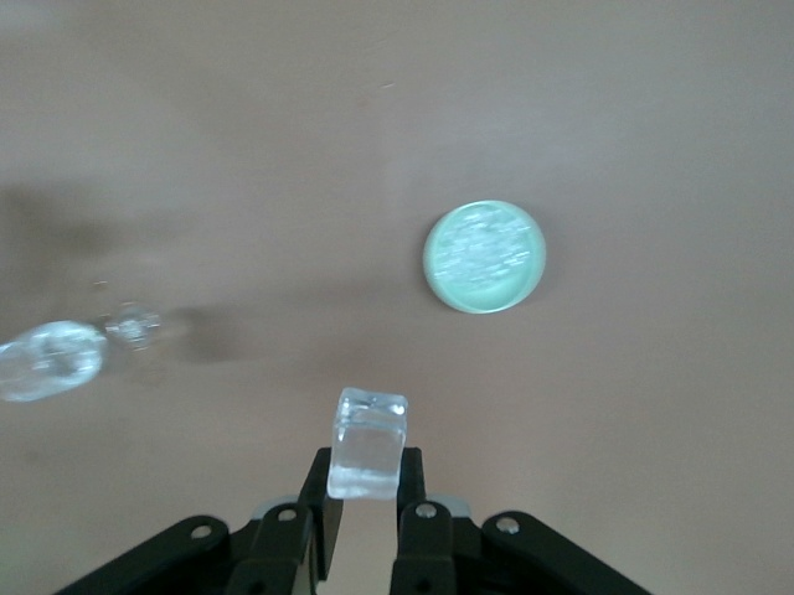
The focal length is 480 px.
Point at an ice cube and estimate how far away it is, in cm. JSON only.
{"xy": [367, 443], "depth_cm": 14.2}
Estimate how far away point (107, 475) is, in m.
0.72
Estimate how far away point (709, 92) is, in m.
0.57
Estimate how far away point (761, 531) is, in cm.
67.7
